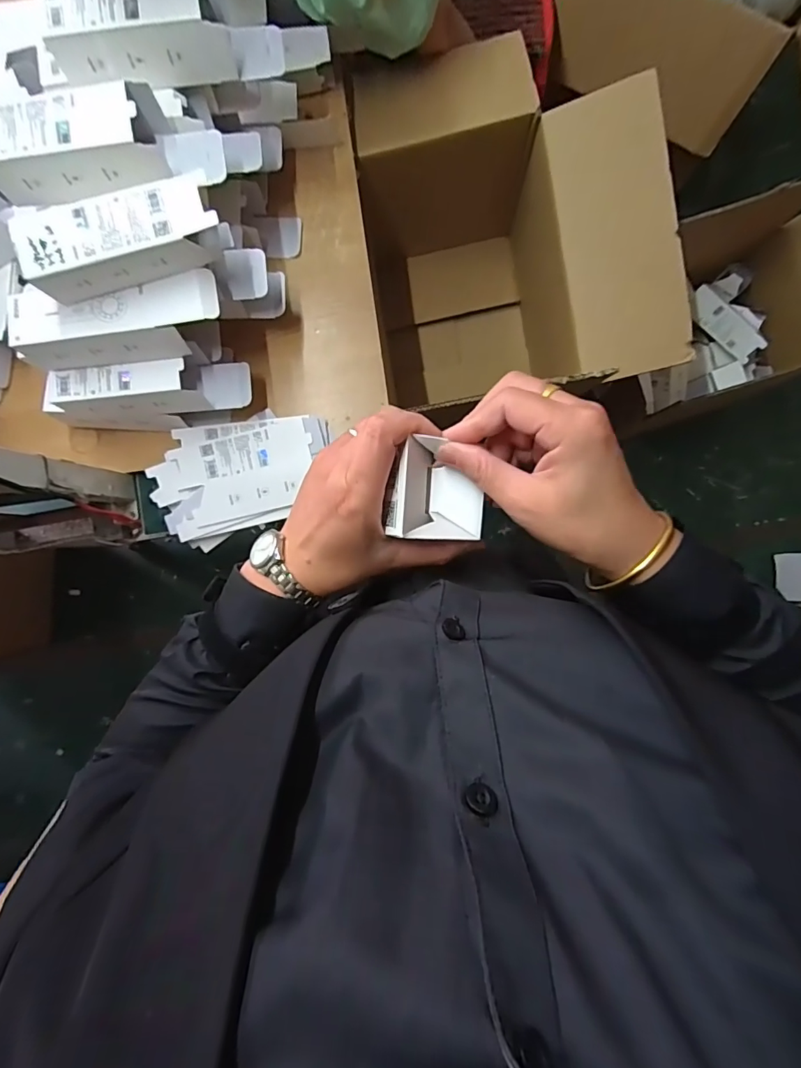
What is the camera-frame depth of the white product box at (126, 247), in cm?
52.2
